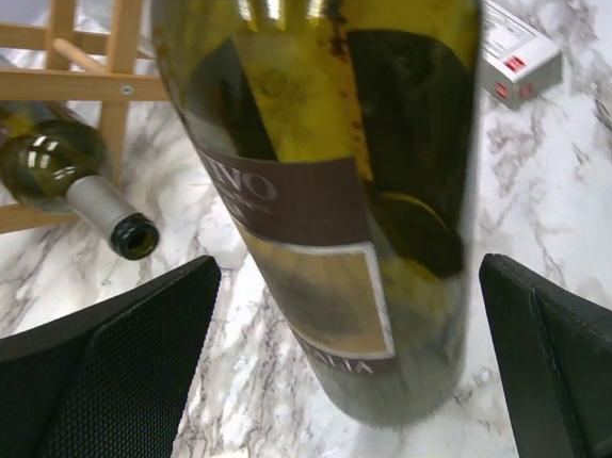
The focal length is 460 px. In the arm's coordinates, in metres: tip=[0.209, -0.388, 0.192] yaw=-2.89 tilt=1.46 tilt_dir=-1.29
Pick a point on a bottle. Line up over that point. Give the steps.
Bottle: at (42, 151)
Going straight down, the gripper lands at: (348, 266)
Error right in the picture ≈ -0.235 m
Error up in the picture ≈ 0.141 m
Picture right, in the arm's axes = (cos(yaw), sin(yaw)) = (cos(-2.89), sin(-2.89)) = (-0.969, -0.249)
Picture up, in the arm's axes = (-sin(yaw), cos(yaw)) = (0.249, -0.969)
Move = error right × picture right + error up × picture up = -0.235 × (-0.969, -0.249) + 0.141 × (0.249, -0.969) = (0.263, -0.078) m
Goal = tip + move = (0.209, -0.388) + (0.263, -0.078) = (0.472, -0.466) m
Distance to move = √(0.263² + (-0.078)²) = 0.274 m
Lined up already (within 0.02 m)? 0.274 ≥ 0.02, so no
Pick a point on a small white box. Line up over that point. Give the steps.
Small white box: at (521, 55)
Going straight down, the gripper lands at: (348, 266)
Error right in the picture ≈ 0.109 m
Error up in the picture ≈ 0.243 m
Picture right, in the arm's axes = (cos(yaw), sin(yaw)) = (cos(-2.89), sin(-2.89)) = (-0.969, -0.249)
Picture up, in the arm's axes = (-sin(yaw), cos(yaw)) = (0.249, -0.969)
Move = error right × picture right + error up × picture up = 0.109 × (-0.969, -0.249) + 0.243 × (0.249, -0.969) = (-0.045, -0.263) m
Goal = tip + move = (0.209, -0.388) + (-0.045, -0.263) = (0.164, -0.651) m
Distance to move = √((-0.045)² + (-0.263)²) = 0.267 m
Lined up already (within 0.02 m)? 0.267 ≥ 0.02, so no
